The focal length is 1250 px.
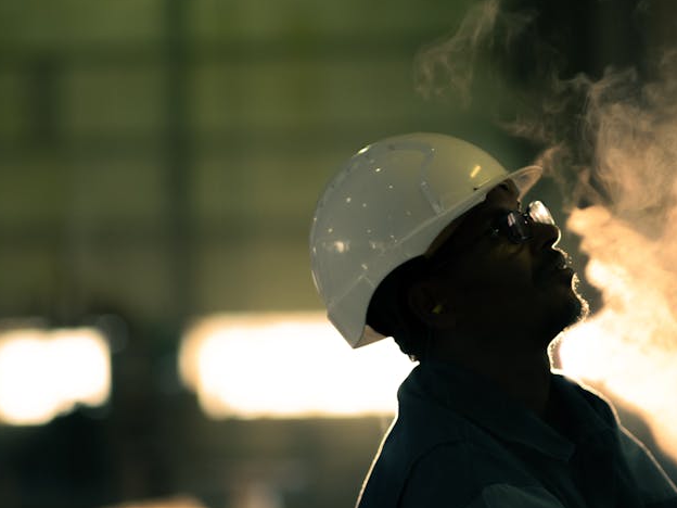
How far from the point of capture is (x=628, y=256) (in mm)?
2324

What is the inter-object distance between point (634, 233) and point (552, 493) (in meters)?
1.06

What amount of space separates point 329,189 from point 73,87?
941 cm

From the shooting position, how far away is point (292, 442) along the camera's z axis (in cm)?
1010

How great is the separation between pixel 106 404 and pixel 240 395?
3.68 ft

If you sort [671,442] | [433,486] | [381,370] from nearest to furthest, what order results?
[433,486], [671,442], [381,370]

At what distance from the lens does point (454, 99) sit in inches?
421

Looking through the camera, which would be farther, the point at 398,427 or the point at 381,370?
the point at 381,370

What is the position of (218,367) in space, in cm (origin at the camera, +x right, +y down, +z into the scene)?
(-99, 94, 1031)

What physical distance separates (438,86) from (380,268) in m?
9.02

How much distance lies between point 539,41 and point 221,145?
283 cm

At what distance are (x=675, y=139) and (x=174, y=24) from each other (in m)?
8.44

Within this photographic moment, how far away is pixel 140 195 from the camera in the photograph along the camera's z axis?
34.7 ft

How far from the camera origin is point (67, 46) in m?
10.7

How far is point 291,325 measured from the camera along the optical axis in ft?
33.8

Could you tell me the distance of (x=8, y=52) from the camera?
10721 mm

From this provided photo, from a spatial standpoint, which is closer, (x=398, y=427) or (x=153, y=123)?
(x=398, y=427)

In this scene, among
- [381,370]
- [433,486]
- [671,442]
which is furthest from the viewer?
[381,370]

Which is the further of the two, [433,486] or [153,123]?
[153,123]

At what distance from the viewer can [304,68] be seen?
10.6 metres

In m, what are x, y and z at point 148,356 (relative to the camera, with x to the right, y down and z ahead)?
(-1.54, 0.83, 10.14)

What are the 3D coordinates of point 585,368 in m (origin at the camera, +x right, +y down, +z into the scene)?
(0.44, 0.20, 2.21)

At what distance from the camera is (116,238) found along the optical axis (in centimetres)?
1054
